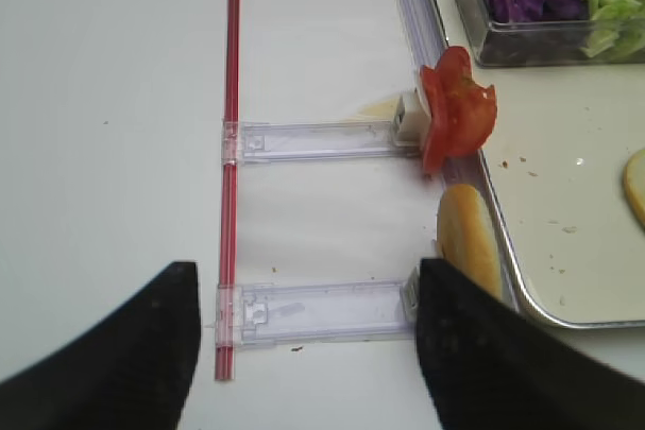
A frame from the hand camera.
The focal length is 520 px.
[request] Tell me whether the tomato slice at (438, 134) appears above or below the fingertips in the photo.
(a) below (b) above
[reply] b
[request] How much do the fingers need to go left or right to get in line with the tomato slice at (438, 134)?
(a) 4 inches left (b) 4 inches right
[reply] b
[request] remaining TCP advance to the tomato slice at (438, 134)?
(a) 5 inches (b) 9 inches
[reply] b
